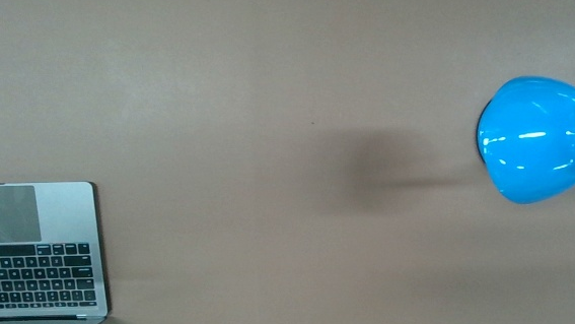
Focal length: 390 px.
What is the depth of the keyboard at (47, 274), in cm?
62.2
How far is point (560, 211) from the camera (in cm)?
59.9
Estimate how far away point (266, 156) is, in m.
0.581
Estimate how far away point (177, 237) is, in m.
0.597
